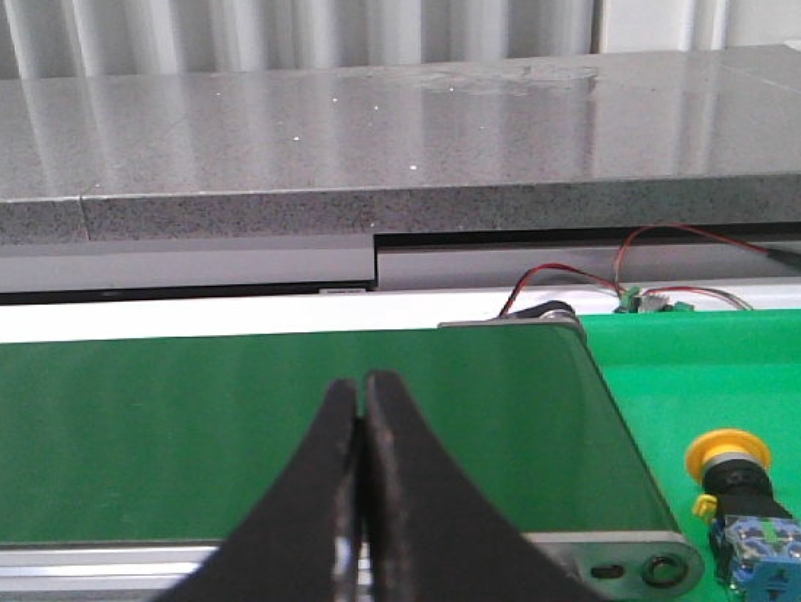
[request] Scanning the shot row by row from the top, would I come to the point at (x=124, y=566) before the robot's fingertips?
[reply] No
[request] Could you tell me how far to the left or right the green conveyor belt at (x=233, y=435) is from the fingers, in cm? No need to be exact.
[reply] Left 6 cm
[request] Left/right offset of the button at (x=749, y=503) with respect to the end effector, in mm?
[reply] Right 173 mm
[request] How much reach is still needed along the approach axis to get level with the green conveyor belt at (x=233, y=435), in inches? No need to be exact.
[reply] 7 in
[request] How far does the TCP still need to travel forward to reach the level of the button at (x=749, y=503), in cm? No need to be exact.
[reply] 17 cm
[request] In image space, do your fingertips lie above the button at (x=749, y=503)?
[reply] Yes
